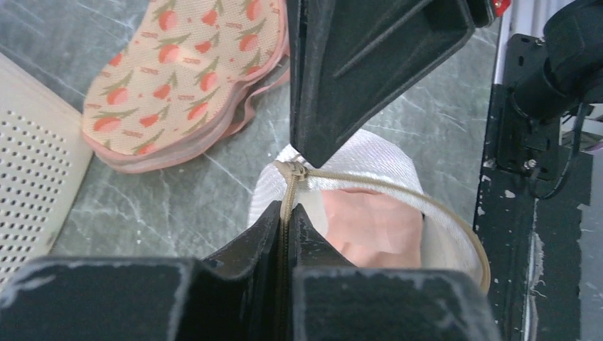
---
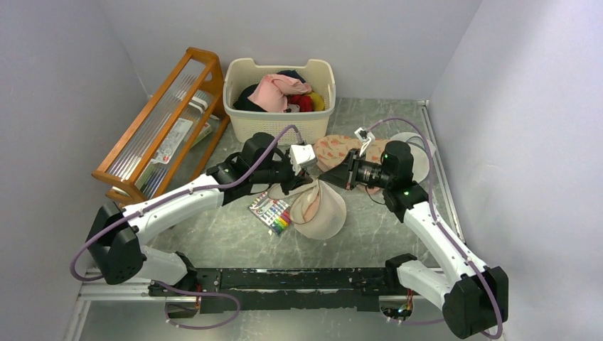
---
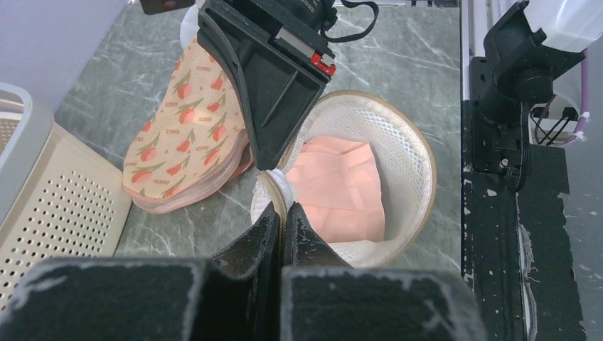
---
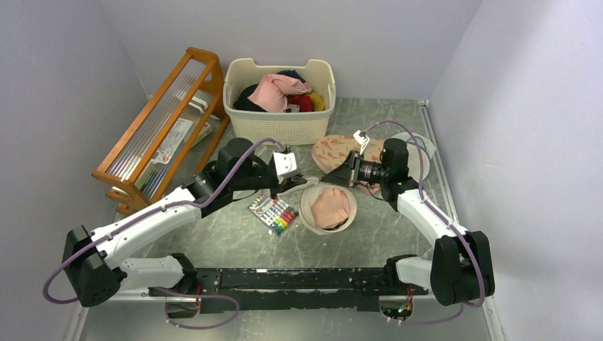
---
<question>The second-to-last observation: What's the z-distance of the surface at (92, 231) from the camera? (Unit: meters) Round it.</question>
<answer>~0.38 m</answer>
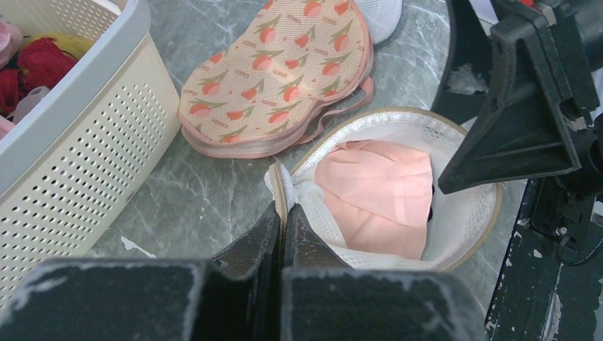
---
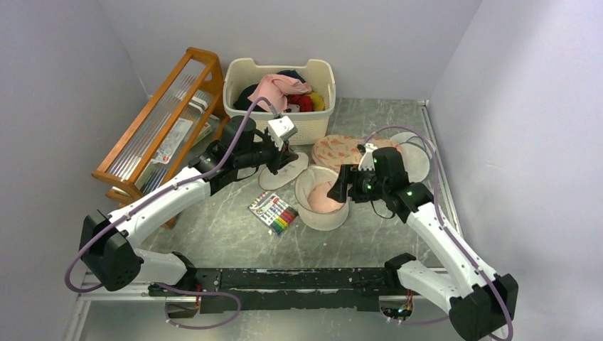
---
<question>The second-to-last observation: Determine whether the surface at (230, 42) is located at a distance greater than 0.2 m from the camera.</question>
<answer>Yes</answer>
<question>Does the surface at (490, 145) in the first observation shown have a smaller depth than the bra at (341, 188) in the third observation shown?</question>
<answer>No</answer>
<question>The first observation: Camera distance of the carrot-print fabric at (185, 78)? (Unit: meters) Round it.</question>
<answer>~0.39 m</answer>
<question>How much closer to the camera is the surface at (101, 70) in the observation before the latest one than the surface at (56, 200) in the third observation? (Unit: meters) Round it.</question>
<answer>0.09 m</answer>
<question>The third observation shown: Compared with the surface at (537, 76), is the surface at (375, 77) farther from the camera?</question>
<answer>Yes</answer>
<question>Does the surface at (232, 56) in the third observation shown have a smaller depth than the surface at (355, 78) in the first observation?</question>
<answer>No</answer>
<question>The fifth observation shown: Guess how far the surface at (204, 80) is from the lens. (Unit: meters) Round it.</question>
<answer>~0.43 m</answer>
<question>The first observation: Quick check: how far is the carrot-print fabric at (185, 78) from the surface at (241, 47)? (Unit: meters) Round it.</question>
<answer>~0.08 m</answer>
